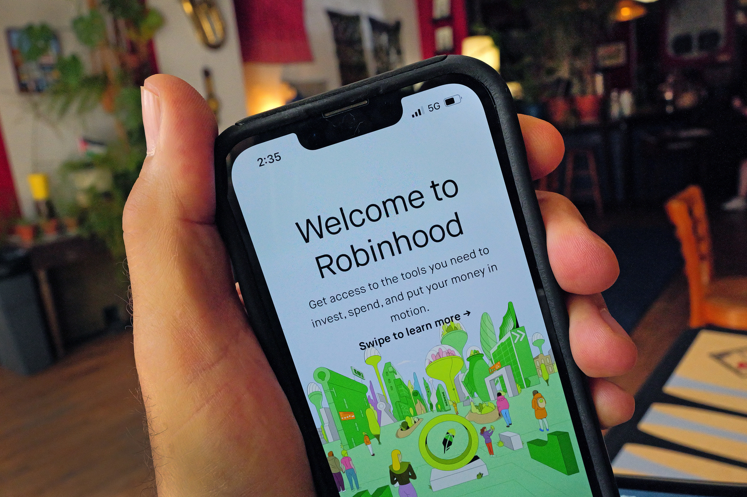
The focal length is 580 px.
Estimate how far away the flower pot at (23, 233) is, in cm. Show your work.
Opposite edges: (25, 221), (25, 243)
Physical span ≈ 15.1 cm
Apparent span = 243 - 221 = 22 px
Depth = focal length · physical span / apparent span = 580 · 15.1 / 22 = 398.1 cm
